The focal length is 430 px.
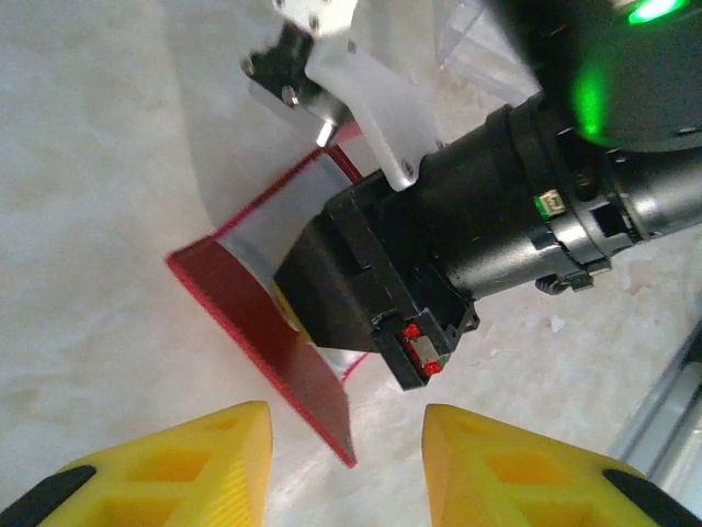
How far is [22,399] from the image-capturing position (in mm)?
176

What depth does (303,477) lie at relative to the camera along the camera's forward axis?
0.220 metres

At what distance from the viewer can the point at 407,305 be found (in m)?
0.130

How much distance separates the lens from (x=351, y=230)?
13.0 cm

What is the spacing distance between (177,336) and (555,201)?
17.0 centimetres

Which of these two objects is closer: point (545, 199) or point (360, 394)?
point (545, 199)

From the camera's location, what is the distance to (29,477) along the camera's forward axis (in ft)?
0.570

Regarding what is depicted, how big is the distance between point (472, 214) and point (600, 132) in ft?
0.160

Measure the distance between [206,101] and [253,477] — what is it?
7.89 inches

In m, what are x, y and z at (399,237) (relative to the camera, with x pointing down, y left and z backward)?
(-0.009, -0.018, -0.136)

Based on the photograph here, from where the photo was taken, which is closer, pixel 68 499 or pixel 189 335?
pixel 68 499

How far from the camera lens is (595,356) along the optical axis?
12.76 inches

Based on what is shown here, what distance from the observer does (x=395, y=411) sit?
24.7cm

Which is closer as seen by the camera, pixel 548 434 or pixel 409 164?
pixel 409 164

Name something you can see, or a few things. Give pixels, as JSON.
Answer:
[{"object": "clear plastic tray", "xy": [483, 56]}]

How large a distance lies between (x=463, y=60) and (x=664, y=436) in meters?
0.334

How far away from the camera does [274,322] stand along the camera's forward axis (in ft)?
0.617

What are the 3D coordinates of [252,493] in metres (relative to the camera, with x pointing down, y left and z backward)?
(0.041, 0.017, -0.079)
